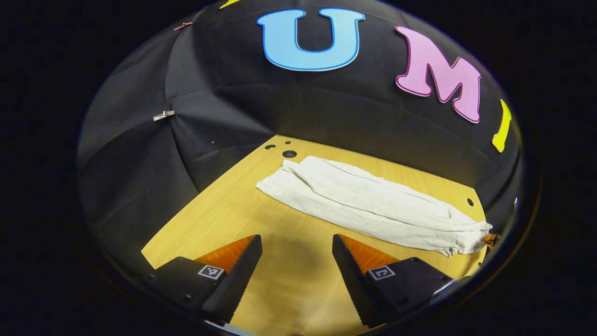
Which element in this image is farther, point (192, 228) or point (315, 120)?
point (315, 120)

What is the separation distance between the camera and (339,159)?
0.548 metres

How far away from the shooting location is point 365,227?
11.99 inches

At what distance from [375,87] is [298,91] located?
0.249 m

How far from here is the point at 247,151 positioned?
2.384 ft

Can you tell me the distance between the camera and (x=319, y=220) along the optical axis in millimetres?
327

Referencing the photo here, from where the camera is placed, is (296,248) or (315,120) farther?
(315,120)

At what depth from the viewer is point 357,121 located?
1.488 feet

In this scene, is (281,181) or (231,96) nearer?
(281,181)

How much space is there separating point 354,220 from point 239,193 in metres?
0.313

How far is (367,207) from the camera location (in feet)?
1.149

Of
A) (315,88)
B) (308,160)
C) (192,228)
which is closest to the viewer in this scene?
(192,228)

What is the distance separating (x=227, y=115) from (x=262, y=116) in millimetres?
172

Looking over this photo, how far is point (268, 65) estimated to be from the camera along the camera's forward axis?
371mm

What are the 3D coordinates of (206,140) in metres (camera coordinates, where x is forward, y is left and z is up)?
(0.621, 0.451, 0.172)

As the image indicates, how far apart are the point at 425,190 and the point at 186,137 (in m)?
1.040

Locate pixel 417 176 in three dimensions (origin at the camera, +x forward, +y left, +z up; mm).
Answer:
(464, -480, -25)

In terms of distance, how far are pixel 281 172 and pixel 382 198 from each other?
324 mm

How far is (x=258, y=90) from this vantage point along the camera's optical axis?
1.555 ft

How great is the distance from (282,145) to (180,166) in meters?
0.531

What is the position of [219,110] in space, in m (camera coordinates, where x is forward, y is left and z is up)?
(0.562, 0.359, 0.314)

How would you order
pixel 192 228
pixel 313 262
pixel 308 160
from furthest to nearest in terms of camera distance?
pixel 308 160 > pixel 192 228 > pixel 313 262

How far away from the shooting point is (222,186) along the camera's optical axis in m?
0.409
